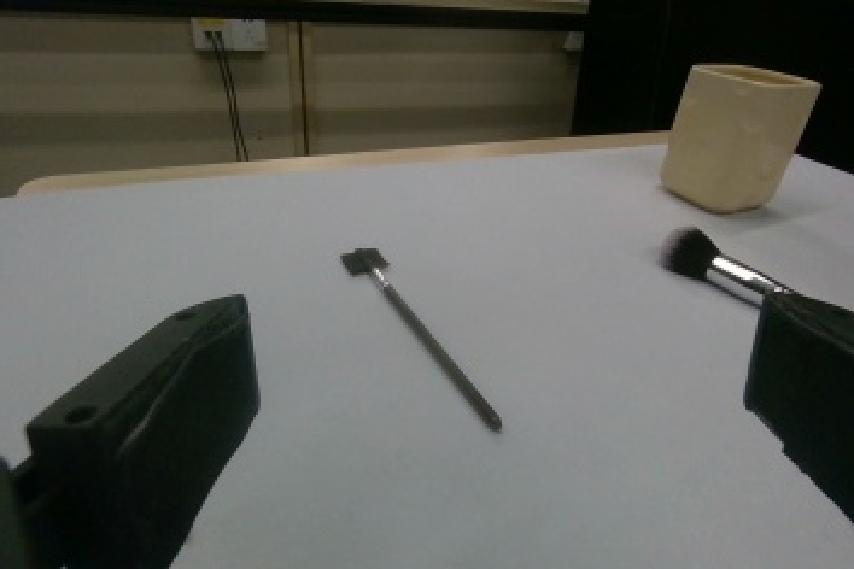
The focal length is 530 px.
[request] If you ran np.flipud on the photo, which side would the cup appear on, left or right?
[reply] right
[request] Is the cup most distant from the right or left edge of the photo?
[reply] left
